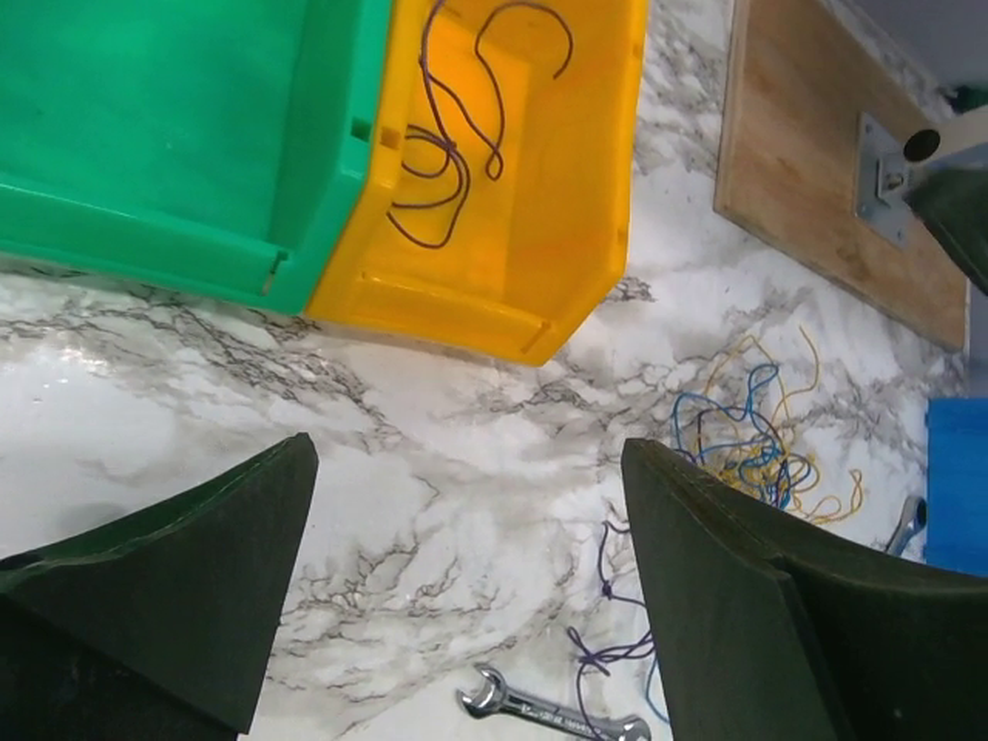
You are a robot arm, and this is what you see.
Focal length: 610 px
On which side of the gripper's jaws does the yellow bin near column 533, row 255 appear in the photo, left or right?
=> right
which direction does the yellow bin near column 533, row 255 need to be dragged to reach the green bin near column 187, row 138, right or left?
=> left
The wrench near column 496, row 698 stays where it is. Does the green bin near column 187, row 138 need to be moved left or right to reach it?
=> right
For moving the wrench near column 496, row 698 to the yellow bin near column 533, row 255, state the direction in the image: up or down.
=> up
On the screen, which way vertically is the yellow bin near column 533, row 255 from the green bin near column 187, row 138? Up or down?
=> down
